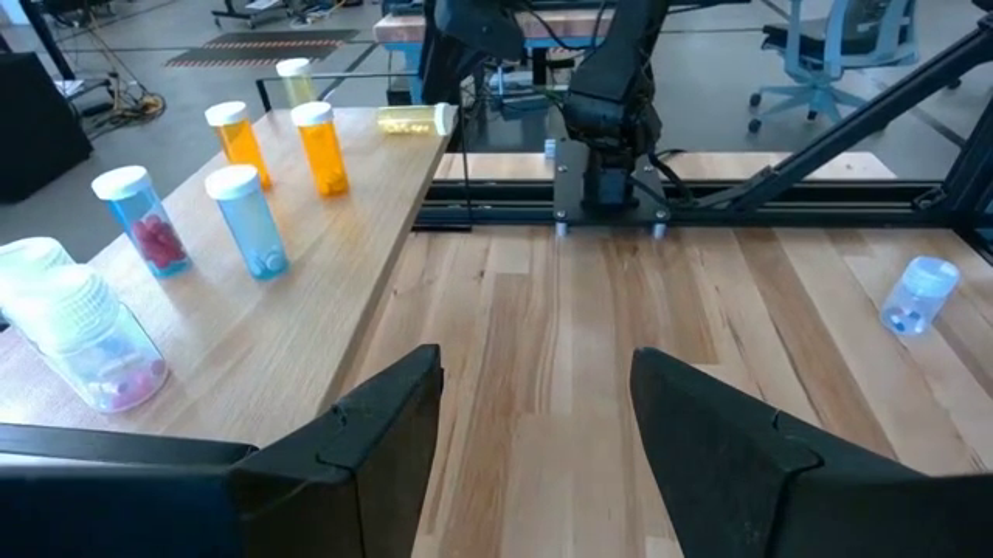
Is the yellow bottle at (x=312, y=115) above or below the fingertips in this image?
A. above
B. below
A. above
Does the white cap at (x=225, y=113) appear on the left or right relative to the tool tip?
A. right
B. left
B. left
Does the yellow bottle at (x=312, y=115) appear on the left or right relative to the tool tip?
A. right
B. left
B. left
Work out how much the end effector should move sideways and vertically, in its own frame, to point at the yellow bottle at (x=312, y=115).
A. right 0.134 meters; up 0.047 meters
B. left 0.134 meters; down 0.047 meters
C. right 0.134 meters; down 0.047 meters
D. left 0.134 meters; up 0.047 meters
D. left 0.134 meters; up 0.047 meters
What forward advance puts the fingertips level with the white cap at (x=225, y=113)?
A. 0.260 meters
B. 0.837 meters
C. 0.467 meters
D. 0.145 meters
A. 0.260 meters
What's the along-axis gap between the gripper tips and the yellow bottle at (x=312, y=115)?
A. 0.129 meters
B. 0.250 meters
B. 0.250 meters
